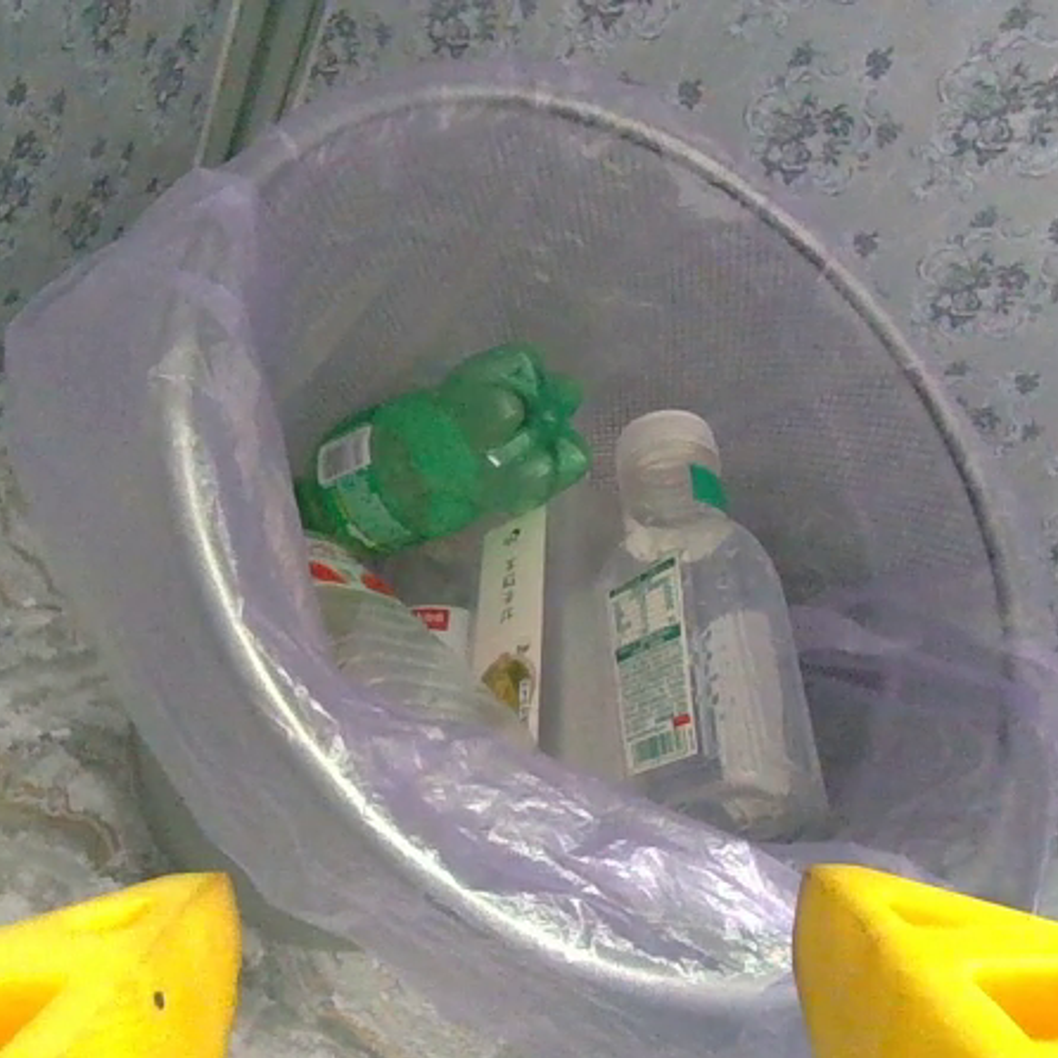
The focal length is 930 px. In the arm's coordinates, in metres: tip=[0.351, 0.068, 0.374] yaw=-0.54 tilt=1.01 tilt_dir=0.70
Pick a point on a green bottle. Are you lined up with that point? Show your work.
Green bottle: at (442, 451)
Where the gripper would land if lowered vertically: (115, 1023)
Error right in the picture ≈ 0.062 m
Error up in the picture ≈ 0.189 m
Picture right, in the arm's axes = (cos(yaw), sin(yaw)) = (cos(-0.54), sin(-0.54)) = (0.858, -0.514)
Picture up, in the arm's axes = (-sin(yaw), cos(yaw)) = (0.514, 0.858)
Move = error right × picture right + error up × picture up = 0.062 × (0.858, -0.514) + 0.189 × (0.514, 0.858) = (0.150, 0.130) m
Goal = tip + move = (0.351, 0.068) + (0.150, 0.130) = (0.501, 0.198) m
Length of the move = √(0.150² + 0.130²) = 0.198 m
Lined up (within 0.02 m)? 0.198 ≥ 0.02, so no
